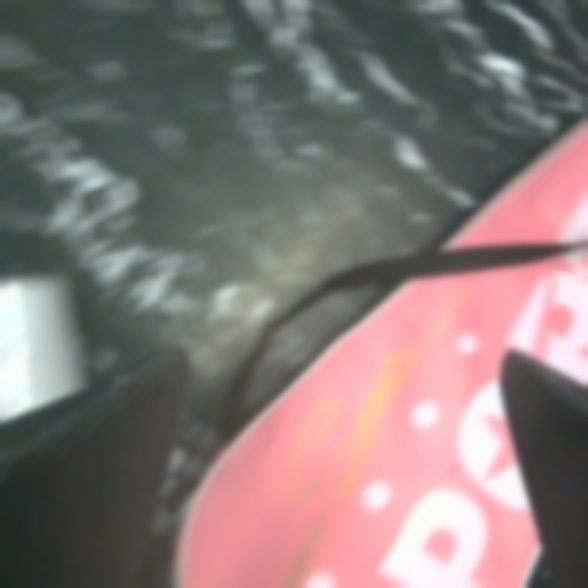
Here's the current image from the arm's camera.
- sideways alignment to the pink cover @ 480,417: right by 98 millimeters
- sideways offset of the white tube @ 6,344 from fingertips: left by 200 millimeters
